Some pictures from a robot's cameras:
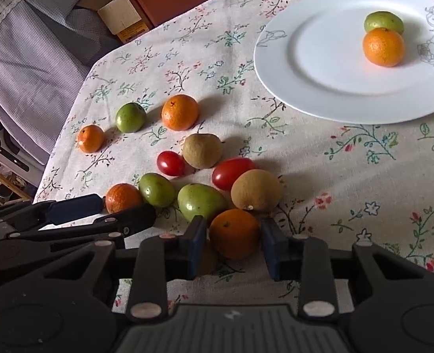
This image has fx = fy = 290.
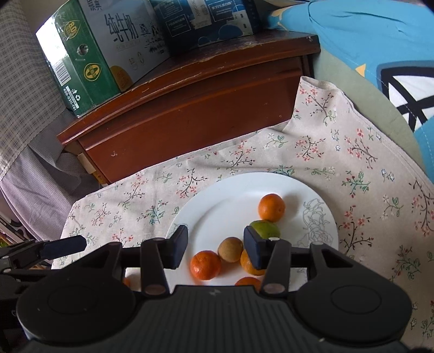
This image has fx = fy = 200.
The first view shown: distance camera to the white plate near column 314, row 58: 23.1 cm
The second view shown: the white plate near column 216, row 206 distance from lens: 27.2 cm
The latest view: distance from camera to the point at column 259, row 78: 27.9 cm
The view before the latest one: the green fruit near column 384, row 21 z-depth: 18.9 cm
